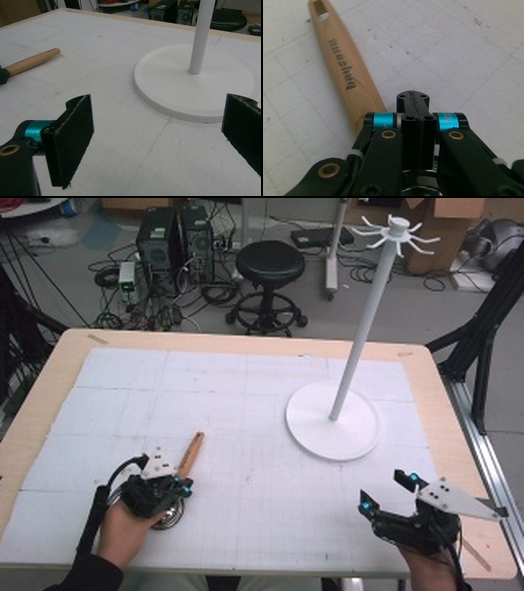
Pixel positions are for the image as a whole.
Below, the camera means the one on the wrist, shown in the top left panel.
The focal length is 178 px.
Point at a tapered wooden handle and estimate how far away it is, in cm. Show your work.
Location: (31, 61)
Endpoints: (9, 71), (59, 50)
Span in pixels = √((59 − 9)² + (71 − 50)²) = 54 px
True span ≈ 10.3 cm
Distance from the camera = focal length × true span / span in pixels = 178 × 10.3 / 54 = 34.0 cm
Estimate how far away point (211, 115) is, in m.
0.23
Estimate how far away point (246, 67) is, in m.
0.31
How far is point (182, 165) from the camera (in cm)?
19.0
